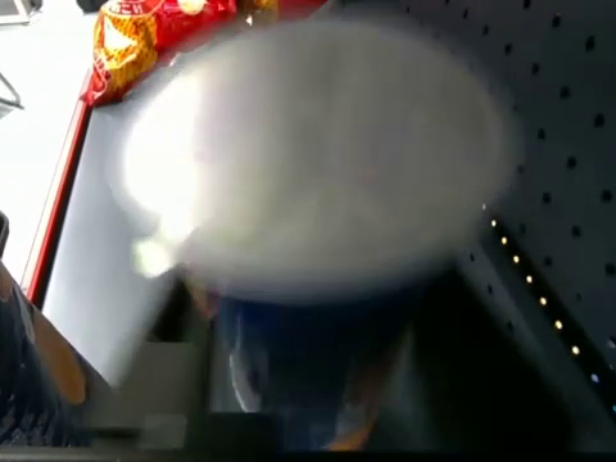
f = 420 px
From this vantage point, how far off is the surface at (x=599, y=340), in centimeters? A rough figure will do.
20 centimeters.
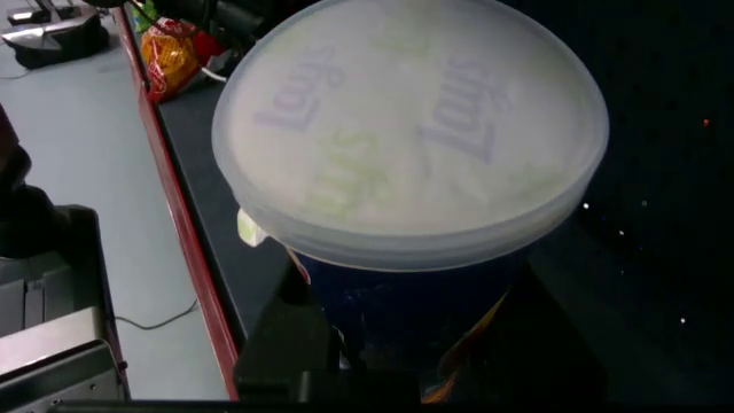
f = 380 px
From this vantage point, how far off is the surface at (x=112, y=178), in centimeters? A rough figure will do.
163 centimeters.
